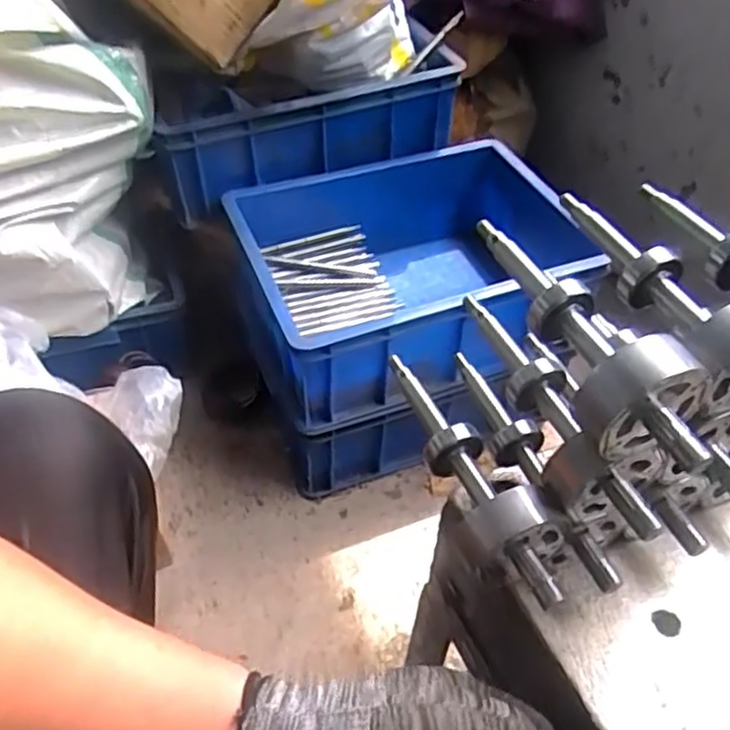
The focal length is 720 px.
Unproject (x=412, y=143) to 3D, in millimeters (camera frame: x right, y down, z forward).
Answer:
(63, -294, 950)

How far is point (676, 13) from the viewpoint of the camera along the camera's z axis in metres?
1.052

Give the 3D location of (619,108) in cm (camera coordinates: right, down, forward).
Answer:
(42.0, -42.3, 118.3)

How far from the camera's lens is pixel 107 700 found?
28.0cm

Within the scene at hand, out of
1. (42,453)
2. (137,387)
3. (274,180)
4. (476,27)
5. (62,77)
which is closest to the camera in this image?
(42,453)

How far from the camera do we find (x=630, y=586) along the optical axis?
382mm

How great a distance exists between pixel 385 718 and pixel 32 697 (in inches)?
5.33

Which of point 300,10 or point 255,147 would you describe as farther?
point 255,147

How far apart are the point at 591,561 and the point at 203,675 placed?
192 millimetres

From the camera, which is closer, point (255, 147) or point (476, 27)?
point (255, 147)

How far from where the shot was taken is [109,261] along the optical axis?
921 millimetres

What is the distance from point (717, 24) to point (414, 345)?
0.703m

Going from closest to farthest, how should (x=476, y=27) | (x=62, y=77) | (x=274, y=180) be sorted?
(x=62, y=77), (x=274, y=180), (x=476, y=27)

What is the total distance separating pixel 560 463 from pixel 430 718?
0.388ft

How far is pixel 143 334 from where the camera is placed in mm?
969

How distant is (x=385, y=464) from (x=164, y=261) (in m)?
0.414

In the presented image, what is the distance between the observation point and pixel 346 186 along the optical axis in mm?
928

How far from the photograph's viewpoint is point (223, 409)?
3.279 feet

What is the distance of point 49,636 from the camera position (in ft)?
0.950

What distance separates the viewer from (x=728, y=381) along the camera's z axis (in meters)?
0.303

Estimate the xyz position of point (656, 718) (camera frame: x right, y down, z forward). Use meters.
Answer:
(0.137, 0.166, 0.336)

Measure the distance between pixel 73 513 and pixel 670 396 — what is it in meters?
0.309

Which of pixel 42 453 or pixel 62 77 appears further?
pixel 62 77
